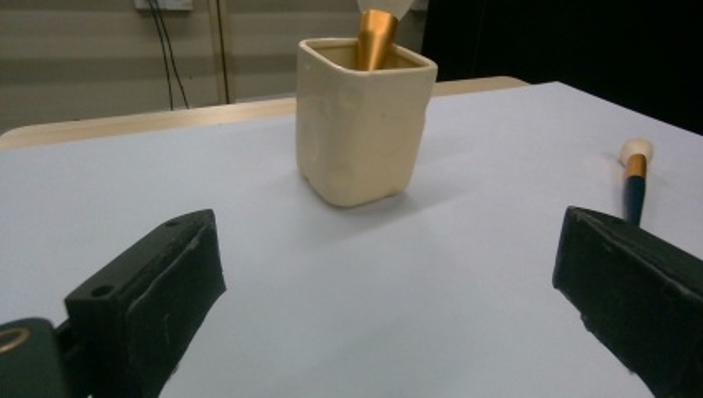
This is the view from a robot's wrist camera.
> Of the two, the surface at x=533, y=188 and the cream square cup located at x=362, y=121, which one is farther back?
surface at x=533, y=188
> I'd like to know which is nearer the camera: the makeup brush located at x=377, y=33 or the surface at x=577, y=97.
makeup brush located at x=377, y=33
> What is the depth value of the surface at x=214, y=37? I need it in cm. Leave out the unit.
130.6
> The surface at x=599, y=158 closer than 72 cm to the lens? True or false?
true
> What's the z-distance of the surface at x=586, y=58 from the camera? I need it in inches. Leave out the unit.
41.9
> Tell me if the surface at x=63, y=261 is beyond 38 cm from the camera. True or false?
false
